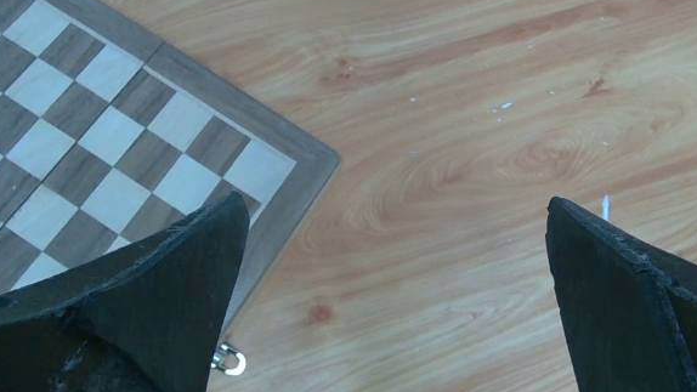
Give the pixel coordinates of a chessboard.
<57, 130>

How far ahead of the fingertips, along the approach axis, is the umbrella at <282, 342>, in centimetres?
The camera can't see the umbrella from here.

